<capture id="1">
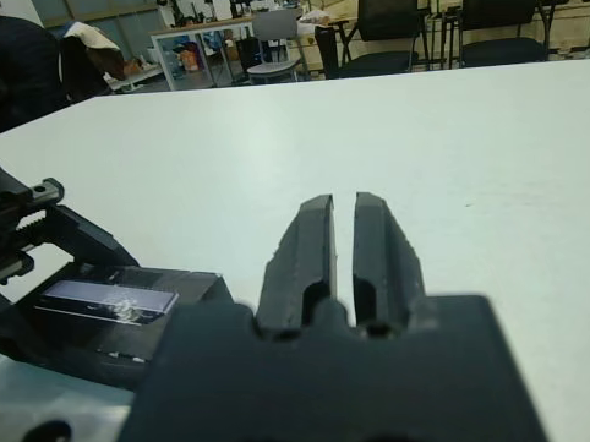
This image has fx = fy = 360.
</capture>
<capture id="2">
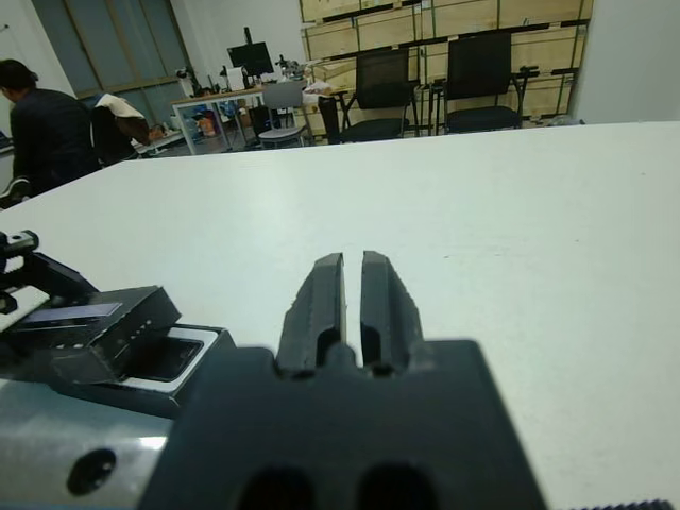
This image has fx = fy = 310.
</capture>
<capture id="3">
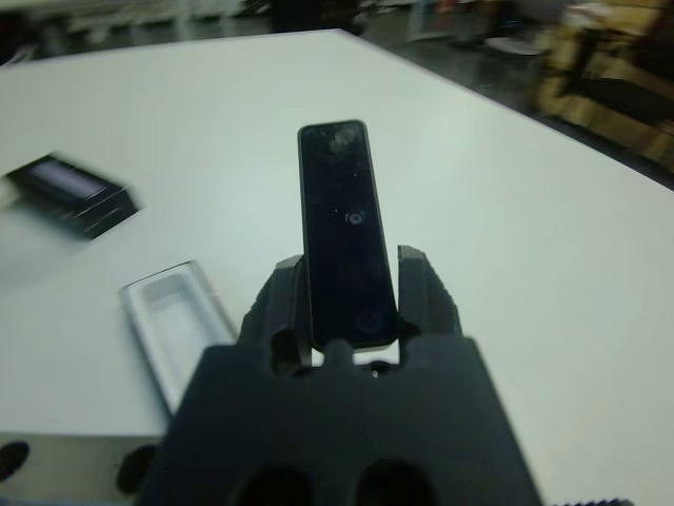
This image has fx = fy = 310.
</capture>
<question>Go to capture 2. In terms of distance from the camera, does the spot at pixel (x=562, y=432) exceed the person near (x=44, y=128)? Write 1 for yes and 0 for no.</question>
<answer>0</answer>
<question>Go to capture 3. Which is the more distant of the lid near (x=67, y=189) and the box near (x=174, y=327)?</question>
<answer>lid</answer>
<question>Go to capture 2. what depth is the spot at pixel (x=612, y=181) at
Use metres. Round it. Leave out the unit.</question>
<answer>0.3</answer>
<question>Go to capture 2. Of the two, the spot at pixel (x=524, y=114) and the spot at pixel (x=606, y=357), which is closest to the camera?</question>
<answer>spot at pixel (x=606, y=357)</answer>
